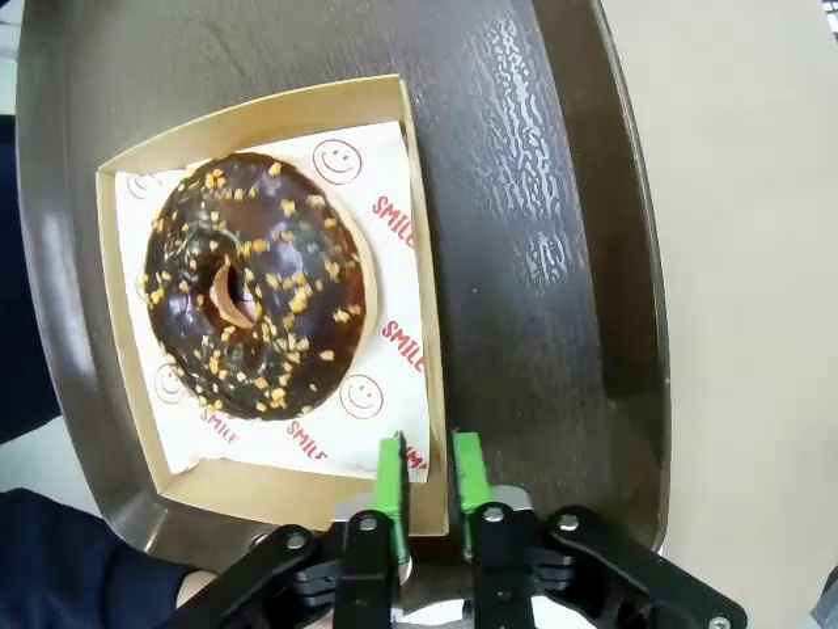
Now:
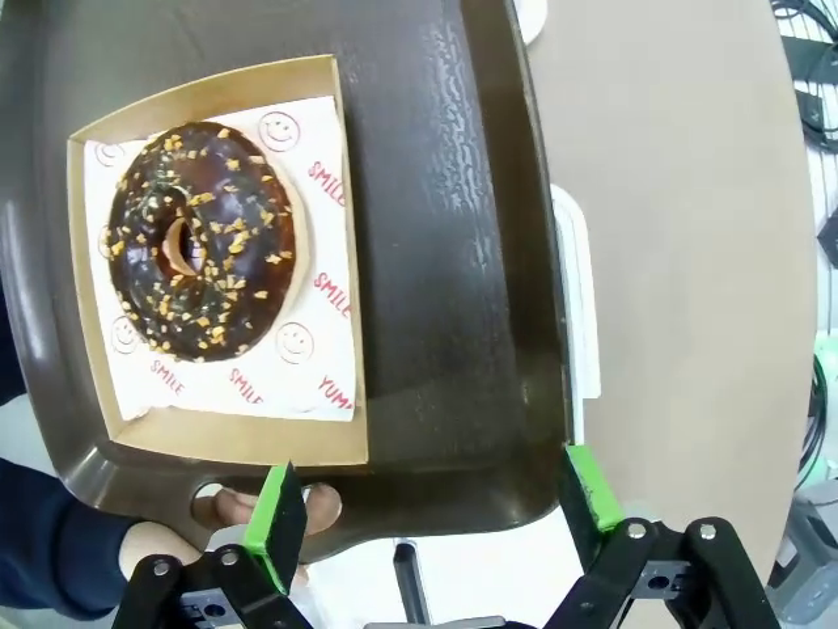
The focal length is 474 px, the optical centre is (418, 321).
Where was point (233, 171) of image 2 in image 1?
[290, 214]
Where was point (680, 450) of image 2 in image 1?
[743, 475]
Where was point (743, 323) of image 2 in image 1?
[808, 343]
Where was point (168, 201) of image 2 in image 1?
[213, 246]
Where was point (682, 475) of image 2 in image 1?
[744, 500]
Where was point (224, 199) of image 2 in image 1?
[281, 248]
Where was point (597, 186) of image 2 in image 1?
[664, 205]
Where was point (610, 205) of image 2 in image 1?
[678, 224]
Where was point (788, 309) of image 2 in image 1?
out of view
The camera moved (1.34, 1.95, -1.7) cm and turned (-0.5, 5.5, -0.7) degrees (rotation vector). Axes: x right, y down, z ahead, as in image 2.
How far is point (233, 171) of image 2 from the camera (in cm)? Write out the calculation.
Same point in image 1: (290, 214)
Lens distortion: too large to triangulate
Depth by eye ≈ 15.6 cm
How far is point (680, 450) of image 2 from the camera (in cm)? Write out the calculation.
Same point in image 1: (743, 475)
Lens distortion: too large to triangulate
Depth by eye ≈ 39.6 cm
